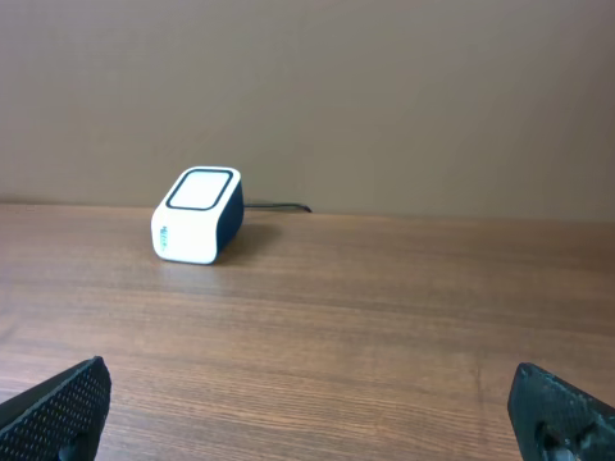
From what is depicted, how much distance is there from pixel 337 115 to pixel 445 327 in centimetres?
32.0

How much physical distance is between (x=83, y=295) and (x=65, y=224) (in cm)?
23.2

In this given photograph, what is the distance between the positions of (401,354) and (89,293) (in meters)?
0.348

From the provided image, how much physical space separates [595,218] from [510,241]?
0.147 m

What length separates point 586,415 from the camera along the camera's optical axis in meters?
0.070

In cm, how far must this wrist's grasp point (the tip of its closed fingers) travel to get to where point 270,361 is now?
27.6

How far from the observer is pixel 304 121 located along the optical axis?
0.582m

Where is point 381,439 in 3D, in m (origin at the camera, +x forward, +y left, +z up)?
(0.285, -0.051, -0.144)

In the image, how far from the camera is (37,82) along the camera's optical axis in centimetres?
62.9

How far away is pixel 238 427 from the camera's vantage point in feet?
0.985

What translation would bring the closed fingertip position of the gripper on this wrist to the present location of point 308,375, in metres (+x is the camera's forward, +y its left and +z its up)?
(0.247, 0.000, -0.085)

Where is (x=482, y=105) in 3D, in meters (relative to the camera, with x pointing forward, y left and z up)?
(0.529, -0.225, 0.161)

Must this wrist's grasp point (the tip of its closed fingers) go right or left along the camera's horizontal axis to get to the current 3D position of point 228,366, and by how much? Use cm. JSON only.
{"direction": "left", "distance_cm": 6.8}

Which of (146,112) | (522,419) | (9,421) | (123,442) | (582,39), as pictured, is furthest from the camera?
(146,112)

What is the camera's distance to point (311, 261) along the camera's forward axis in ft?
1.661

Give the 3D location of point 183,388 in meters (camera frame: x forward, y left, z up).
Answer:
(0.336, 0.100, -0.128)

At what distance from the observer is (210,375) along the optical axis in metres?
0.346

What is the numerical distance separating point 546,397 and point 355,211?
555 millimetres

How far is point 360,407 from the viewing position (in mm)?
310

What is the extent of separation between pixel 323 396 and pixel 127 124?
1.689ft

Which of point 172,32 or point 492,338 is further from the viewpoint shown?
point 172,32

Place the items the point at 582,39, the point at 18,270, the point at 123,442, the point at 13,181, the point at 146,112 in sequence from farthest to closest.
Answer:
the point at 13,181, the point at 146,112, the point at 18,270, the point at 582,39, the point at 123,442

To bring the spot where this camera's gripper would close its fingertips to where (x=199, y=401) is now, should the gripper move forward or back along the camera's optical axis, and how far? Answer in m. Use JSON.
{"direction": "forward", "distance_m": 0.228}

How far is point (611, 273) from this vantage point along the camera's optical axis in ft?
1.485

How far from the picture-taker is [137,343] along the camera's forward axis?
0.387 metres

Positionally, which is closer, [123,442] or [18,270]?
[123,442]

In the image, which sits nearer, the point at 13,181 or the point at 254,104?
the point at 254,104
